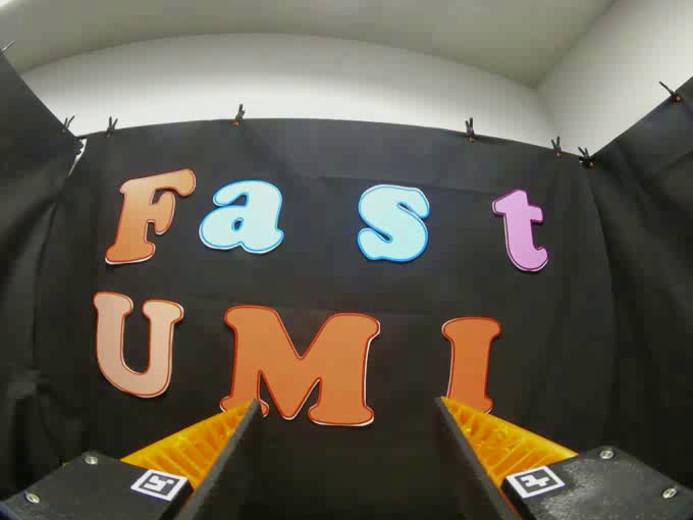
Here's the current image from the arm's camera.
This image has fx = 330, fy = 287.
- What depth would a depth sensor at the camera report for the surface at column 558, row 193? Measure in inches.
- 36.4 inches
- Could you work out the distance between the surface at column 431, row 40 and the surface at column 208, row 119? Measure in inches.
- 81.0 inches
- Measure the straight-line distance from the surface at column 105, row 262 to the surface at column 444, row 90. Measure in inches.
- 92.5 inches
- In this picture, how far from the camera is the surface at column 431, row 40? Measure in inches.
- 78.7 inches
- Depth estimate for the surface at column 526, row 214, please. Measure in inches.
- 34.5 inches
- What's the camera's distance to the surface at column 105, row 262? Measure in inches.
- 31.0 inches
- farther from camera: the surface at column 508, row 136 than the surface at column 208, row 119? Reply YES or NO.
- YES
